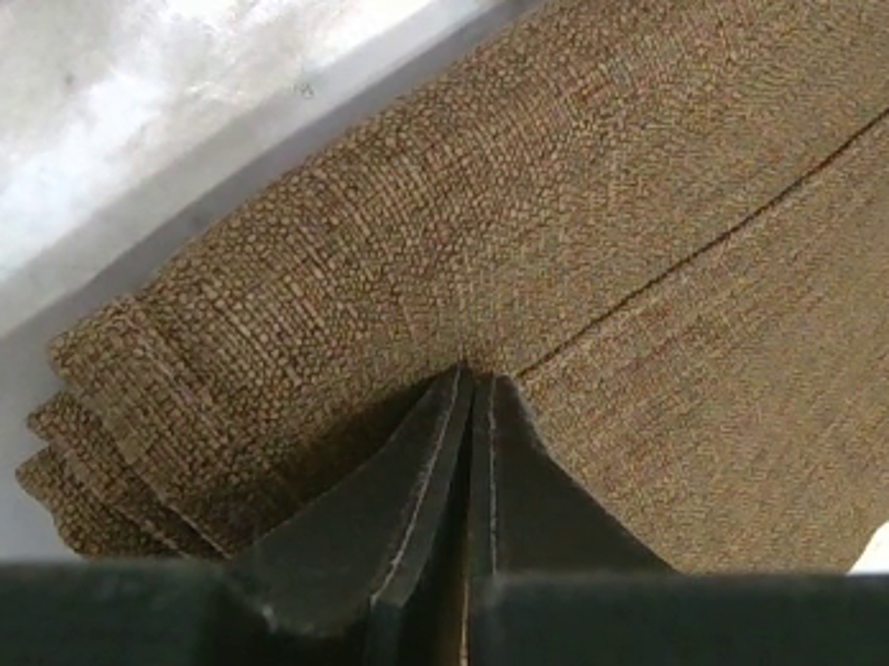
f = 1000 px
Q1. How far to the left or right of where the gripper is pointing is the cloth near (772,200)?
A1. Just about 5.0 cm right.

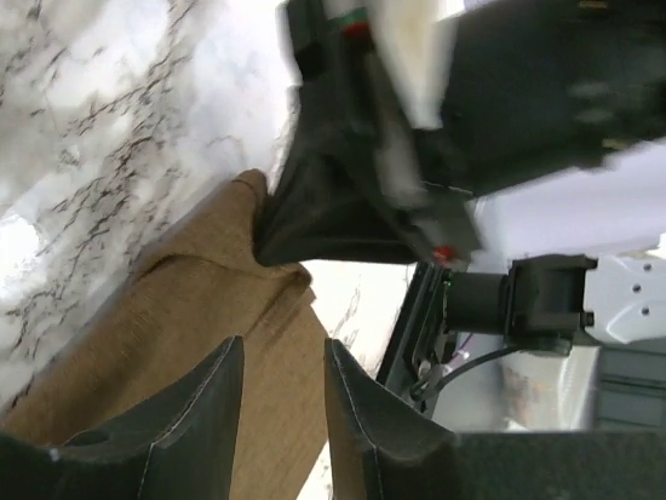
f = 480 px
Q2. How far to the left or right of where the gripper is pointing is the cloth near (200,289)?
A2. Just about 3.5 cm left.

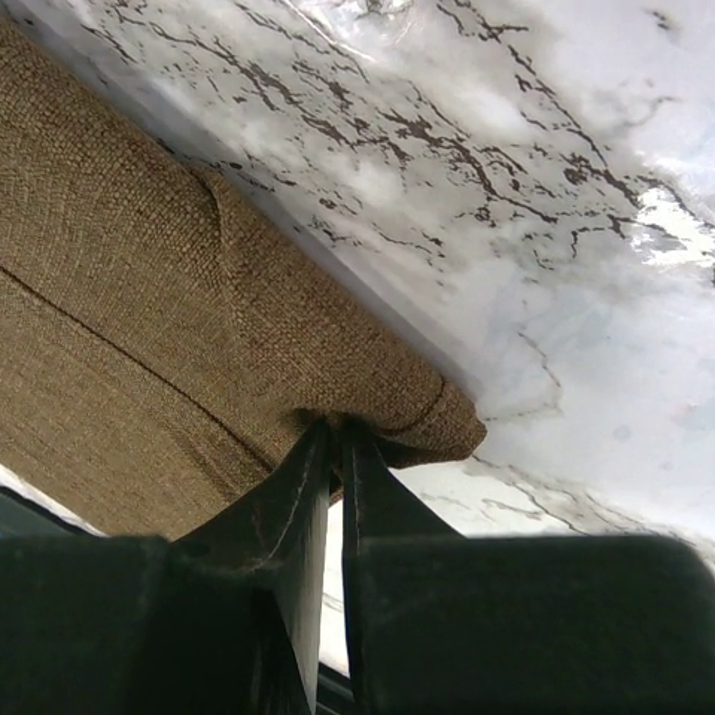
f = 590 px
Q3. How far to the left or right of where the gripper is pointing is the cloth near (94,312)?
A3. Just about 6.0 cm left.

